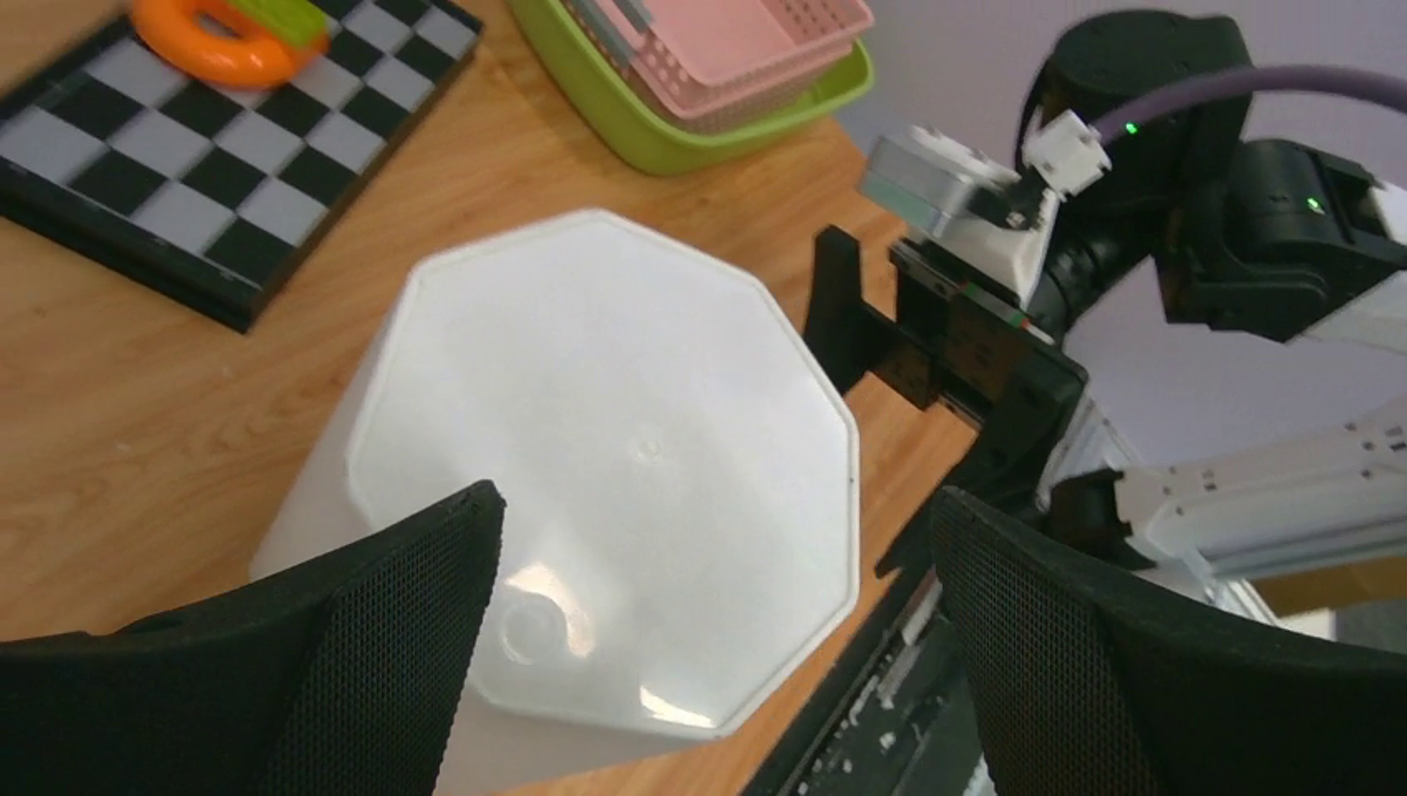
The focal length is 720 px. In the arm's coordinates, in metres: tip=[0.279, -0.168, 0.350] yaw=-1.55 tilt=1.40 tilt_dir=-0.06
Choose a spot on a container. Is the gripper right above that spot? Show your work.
Container: pixel (588, 372)
Going straight down, the gripper lands at: (622, 559)
Gap right in the picture ~ -0.017 m
Gap up in the picture ~ 0.052 m
Picture right, in the arm's axes = (cos(yaw), sin(yaw)) = (cos(-1.55), sin(-1.55)) = (0.021, -1.000)
Picture up, in the arm's axes = (-sin(yaw), cos(yaw)) = (1.000, 0.021)
Move = gap right * picture right + gap up * picture up = -0.017 * (0.021, -1.000) + 0.052 * (1.000, 0.021) = (0.052, 0.018) m
New position = tip + move = (0.279, -0.168) + (0.052, 0.018) = (0.331, -0.150) m
Distance to move = sqrt(0.052**2 + 0.018**2) = 0.055 m
Lined up (within 0.02 m)? 0.055 >= 0.02, so no
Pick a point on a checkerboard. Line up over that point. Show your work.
Checkerboard: pixel (188, 178)
Going straight down, the gripper lands at: (622, 559)
Gap right in the picture ~ -0.208 m
Gap up in the picture ~ 0.253 m
Picture right, in the arm's axes = (cos(yaw), sin(yaw)) = (cos(-1.55), sin(-1.55)) = (0.021, -1.000)
Picture up, in the arm's axes = (-sin(yaw), cos(yaw)) = (1.000, 0.021)
Move = gap right * picture right + gap up * picture up = -0.208 * (0.021, -1.000) + 0.253 * (1.000, 0.021) = (0.249, 0.213) m
New position = tip + move = (0.279, -0.168) + (0.249, 0.213) = (0.528, 0.045) m
Distance to move = sqrt(0.249**2 + 0.213**2) = 0.328 m
Already lined up (within 0.02 m)? 0.328 >= 0.02, so no
